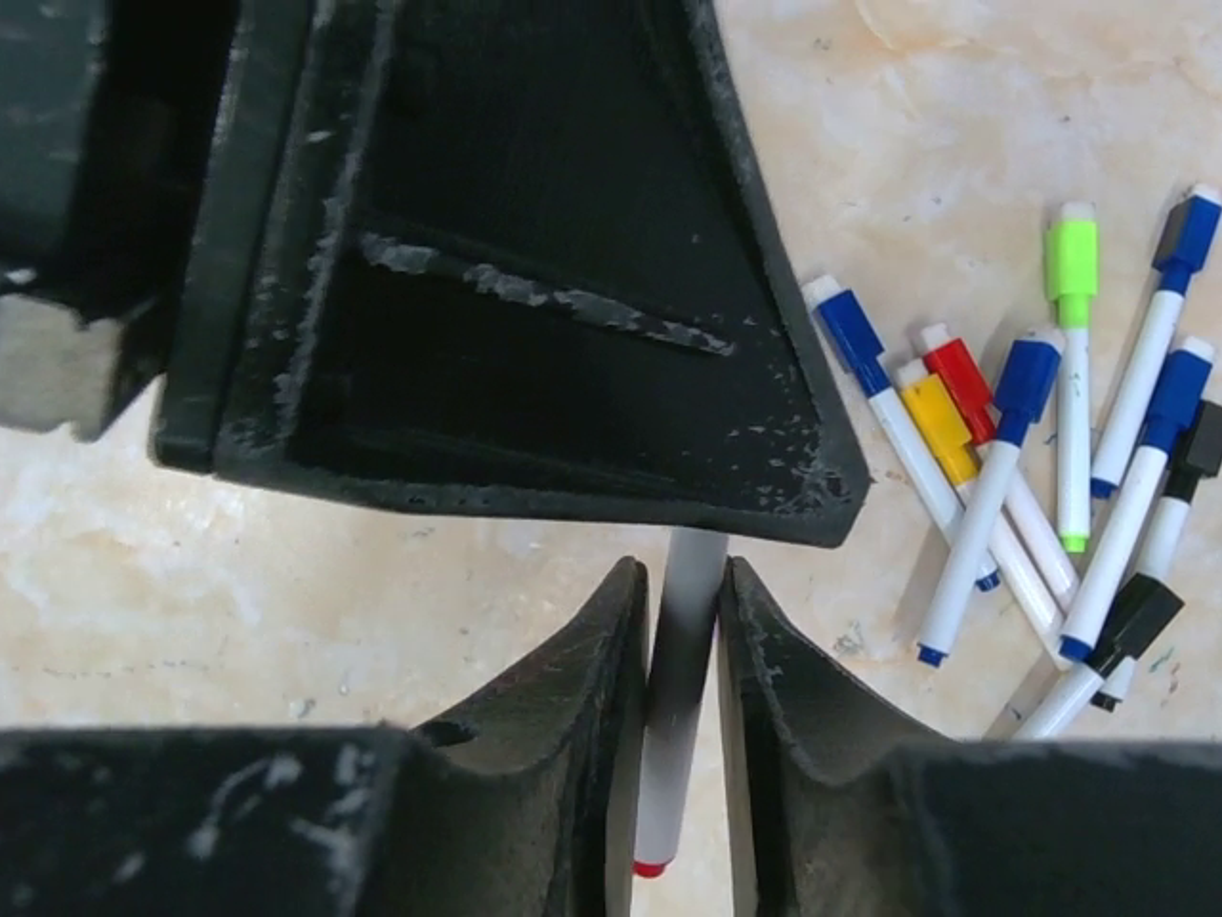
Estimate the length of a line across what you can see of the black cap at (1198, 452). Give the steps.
Real size ≈ 3.2 cm
Edge pixels: (1179, 499), (1219, 406)
Apparent size = √((1219 − 1179)² + (499 − 406)²) = 101 px
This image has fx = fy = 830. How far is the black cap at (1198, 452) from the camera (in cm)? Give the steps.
Depth = focal length × real size ÷ apparent size = 830 × 3.2 ÷ 101 = 26.3 cm
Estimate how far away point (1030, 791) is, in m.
0.034
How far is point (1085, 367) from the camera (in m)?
0.264
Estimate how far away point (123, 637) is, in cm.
25.2
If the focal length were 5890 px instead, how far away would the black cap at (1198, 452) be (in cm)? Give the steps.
Depth = focal length × real size ÷ apparent size = 5890 × 3.2 ÷ 101 = 186.6 cm
